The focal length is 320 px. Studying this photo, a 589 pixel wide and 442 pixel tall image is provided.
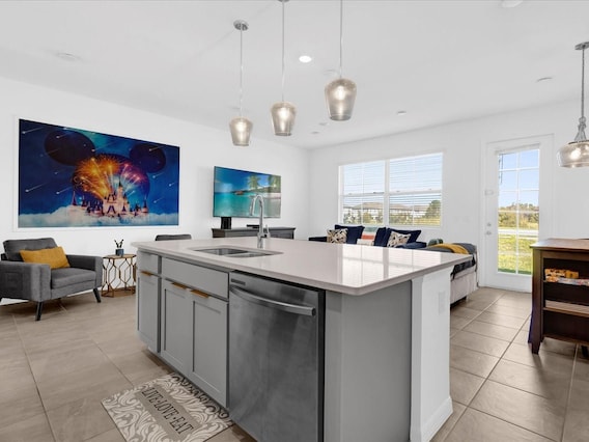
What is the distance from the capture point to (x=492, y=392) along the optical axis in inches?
78.4

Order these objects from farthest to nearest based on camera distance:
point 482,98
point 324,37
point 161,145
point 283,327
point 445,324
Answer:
point 161,145 > point 482,98 > point 324,37 > point 445,324 > point 283,327

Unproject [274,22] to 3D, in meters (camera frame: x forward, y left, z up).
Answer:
(2.65, 0.16, 1.65)

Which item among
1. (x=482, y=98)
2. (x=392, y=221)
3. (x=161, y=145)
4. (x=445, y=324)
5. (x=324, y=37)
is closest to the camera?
(x=445, y=324)

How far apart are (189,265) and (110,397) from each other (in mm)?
934

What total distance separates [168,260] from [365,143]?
5.34 metres

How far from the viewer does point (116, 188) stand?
15.6 ft

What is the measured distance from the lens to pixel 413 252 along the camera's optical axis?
209cm

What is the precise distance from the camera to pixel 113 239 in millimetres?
4760

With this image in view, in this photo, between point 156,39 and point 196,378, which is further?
point 156,39

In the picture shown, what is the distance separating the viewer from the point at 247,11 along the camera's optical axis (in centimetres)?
254

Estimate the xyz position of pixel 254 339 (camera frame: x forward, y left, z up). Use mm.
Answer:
(1492, 184, -554)

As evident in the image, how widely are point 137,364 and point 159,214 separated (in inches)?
124

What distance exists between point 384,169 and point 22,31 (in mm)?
5543

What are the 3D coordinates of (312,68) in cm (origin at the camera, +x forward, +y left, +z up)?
(345, -20, 165)

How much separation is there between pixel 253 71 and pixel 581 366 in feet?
13.1

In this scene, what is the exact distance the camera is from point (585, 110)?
4.15 metres

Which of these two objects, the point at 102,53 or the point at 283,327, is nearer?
the point at 283,327

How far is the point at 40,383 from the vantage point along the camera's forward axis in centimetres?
218

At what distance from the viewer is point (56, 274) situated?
371cm

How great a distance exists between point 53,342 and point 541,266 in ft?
13.9

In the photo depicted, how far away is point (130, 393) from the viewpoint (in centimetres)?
204

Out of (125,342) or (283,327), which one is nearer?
(283,327)
